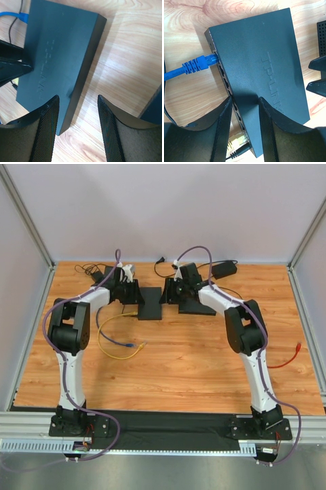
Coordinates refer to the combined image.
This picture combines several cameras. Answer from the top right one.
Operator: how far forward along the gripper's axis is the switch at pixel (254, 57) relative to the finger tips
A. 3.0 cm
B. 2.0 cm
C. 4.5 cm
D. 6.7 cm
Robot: A
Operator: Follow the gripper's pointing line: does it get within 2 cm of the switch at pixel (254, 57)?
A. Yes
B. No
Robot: B
